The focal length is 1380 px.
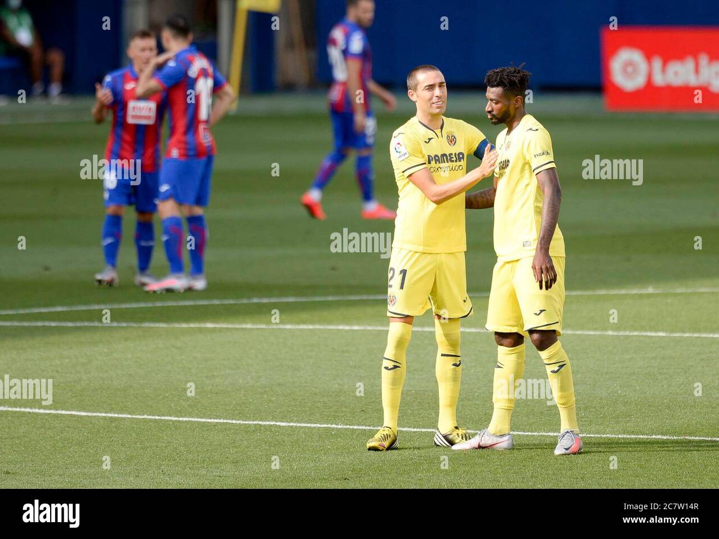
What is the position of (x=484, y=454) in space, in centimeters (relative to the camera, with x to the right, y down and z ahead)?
(66, 98, 730)

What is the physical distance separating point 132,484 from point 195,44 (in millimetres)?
37534

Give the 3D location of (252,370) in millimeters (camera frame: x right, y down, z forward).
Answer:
(-740, 696, 9547)

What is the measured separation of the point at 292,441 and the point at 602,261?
7.51 metres

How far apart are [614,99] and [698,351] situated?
2583cm

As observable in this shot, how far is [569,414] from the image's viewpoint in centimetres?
721

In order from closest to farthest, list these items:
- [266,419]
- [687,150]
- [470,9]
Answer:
1. [266,419]
2. [687,150]
3. [470,9]

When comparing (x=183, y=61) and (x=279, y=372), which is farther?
(x=183, y=61)

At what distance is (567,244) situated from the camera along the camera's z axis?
1573 centimetres

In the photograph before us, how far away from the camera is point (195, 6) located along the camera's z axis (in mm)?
45598

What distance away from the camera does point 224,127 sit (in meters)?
32.3

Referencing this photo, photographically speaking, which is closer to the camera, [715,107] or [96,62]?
[715,107]

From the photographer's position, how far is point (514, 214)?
7.19 meters

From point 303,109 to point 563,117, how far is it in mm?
8001

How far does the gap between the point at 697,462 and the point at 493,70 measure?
7.39 ft

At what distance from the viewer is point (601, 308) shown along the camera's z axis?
1172 cm

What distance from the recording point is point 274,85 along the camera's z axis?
45.2 meters

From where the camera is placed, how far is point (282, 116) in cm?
3578

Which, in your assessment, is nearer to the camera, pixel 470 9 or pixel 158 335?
pixel 158 335

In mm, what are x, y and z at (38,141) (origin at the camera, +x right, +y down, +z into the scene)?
(-6738, -2693, 29021)

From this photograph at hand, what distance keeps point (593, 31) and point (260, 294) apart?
29.0 m

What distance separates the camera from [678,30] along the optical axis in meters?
32.0

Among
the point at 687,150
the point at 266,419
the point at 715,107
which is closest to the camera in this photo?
the point at 266,419
